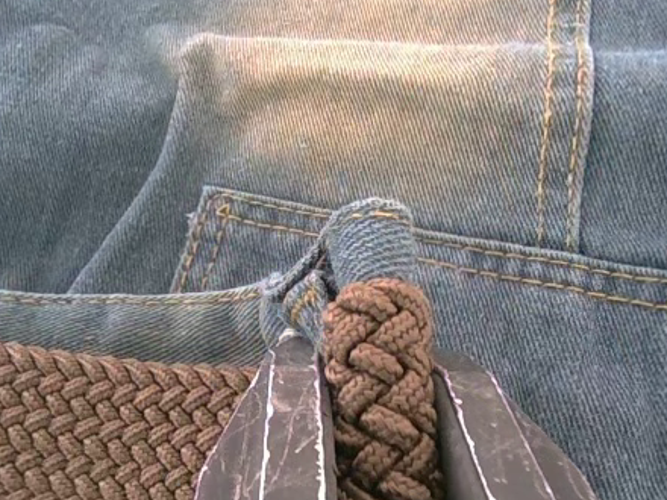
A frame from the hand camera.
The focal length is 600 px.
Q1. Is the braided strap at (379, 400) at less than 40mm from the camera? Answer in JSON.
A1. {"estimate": false}

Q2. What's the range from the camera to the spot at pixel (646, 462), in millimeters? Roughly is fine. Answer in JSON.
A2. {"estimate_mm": 106}

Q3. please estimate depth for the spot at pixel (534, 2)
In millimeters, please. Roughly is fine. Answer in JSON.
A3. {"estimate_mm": 170}

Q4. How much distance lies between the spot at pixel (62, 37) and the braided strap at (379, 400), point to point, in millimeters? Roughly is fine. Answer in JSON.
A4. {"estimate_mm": 161}

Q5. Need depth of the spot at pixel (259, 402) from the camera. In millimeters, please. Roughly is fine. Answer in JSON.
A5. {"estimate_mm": 69}

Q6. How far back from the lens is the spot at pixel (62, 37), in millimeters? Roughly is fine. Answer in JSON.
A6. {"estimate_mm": 181}

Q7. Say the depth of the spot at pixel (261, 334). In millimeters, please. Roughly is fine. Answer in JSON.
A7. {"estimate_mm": 114}

